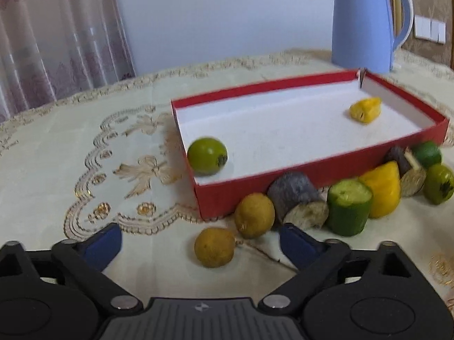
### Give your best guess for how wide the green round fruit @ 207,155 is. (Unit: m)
0.036 metres

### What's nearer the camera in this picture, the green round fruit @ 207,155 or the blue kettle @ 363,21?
the green round fruit

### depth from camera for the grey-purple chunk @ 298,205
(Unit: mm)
160 millimetres

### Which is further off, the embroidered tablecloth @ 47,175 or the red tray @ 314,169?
the embroidered tablecloth

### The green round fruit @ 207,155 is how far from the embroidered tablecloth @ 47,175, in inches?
8.4 inches

